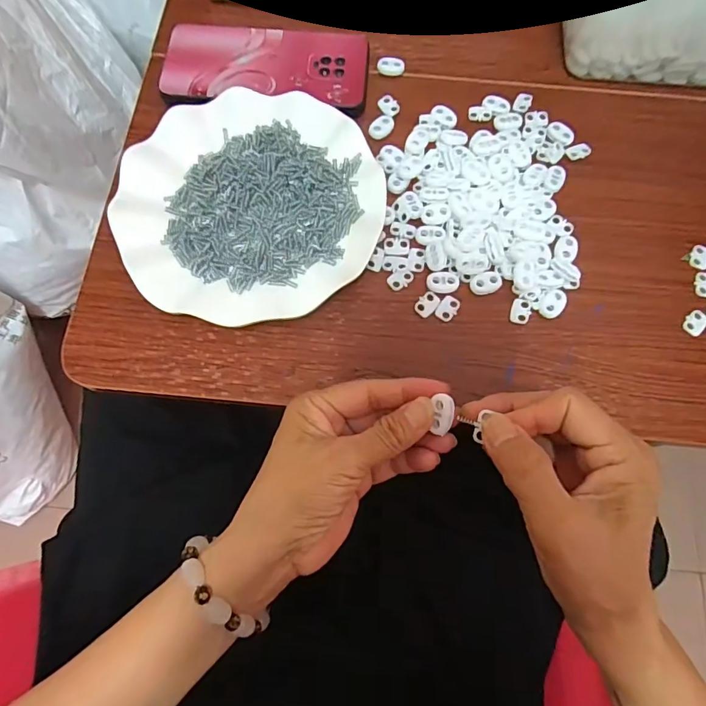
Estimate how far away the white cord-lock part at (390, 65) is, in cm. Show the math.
Edges: (376, 67), (405, 67)
True size ~ 2.4 cm
Size in the image = 405 - 376 = 29 px
Focal length ~ 460 px
Depth = focal length * true size / size in the image = 460 * 2.4 / 29 = 38.1 cm
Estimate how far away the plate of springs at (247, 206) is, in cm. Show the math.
Edges: (108, 206), (386, 206)
True size ~ 20.2 cm
Size in the image = 386 - 108 = 278 px
Depth = focal length * true size / size in the image = 460 * 20.2 / 278 = 33.4 cm
